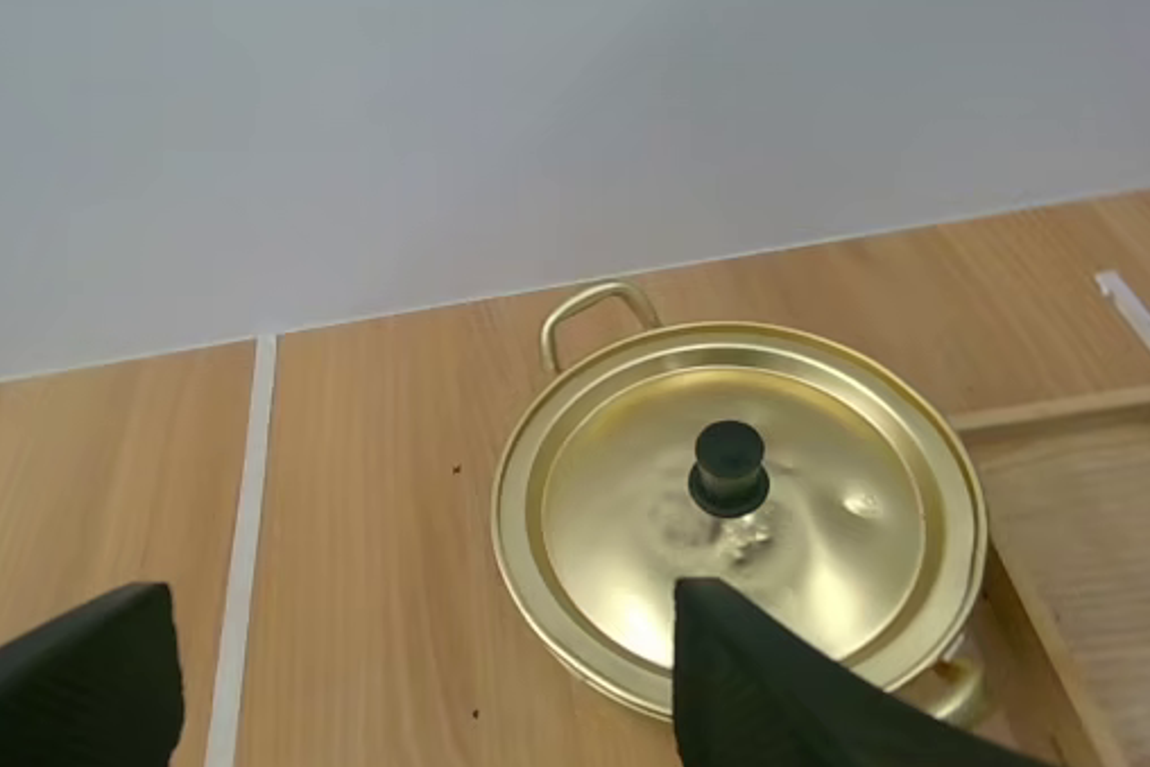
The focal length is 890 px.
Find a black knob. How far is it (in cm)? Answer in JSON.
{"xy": [725, 478], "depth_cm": 28.8}
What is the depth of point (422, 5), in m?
0.371
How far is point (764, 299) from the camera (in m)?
0.475
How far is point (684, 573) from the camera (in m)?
0.296
